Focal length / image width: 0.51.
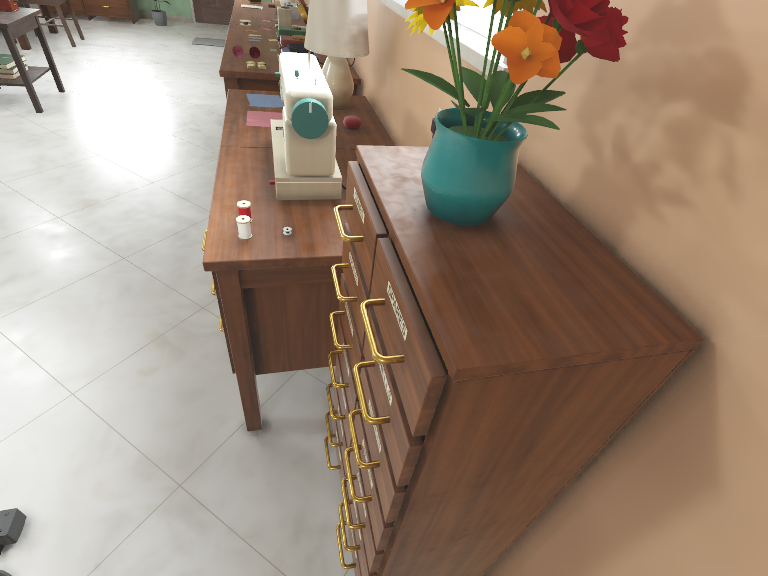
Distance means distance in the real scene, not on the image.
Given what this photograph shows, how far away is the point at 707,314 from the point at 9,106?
14.833 ft

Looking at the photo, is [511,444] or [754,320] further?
[511,444]

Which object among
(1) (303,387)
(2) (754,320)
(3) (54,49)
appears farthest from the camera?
(3) (54,49)

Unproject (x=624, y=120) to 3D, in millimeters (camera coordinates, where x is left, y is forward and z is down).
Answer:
(-328, 555, -229)

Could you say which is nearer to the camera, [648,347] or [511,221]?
[648,347]

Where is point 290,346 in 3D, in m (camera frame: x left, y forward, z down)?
(0.288, 1.252, 0.180)

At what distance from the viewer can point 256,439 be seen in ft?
4.57

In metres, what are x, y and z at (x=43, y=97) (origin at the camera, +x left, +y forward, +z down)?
(2.845, 3.398, -1.592)

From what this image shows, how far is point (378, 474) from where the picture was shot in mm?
676

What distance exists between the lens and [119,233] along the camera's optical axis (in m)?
2.15

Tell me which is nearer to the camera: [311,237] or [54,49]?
[311,237]

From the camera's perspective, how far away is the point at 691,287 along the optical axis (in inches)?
18.91

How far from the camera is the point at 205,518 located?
47.04 inches

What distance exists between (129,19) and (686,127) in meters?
7.73

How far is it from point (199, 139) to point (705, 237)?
3396 mm

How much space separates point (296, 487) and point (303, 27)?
112.53 inches

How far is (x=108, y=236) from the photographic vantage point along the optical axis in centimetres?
212.3

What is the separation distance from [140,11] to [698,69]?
7.79 metres

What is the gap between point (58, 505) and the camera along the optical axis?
117.6cm

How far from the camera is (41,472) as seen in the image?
1.24m

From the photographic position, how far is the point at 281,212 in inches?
42.73

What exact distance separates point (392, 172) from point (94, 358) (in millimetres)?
1500

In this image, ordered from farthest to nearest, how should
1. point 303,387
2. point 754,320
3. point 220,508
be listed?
point 303,387 > point 220,508 > point 754,320
